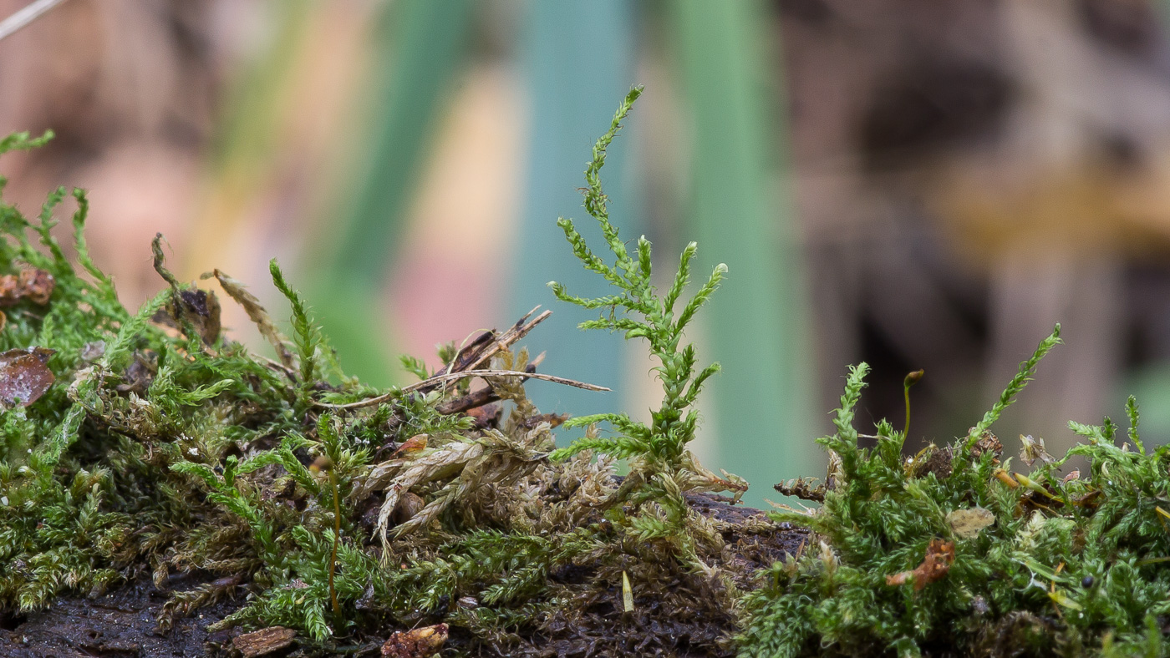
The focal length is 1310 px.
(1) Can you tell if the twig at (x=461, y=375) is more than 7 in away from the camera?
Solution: No
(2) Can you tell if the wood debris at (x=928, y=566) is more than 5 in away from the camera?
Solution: No
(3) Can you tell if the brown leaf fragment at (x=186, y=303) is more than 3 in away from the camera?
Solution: Yes
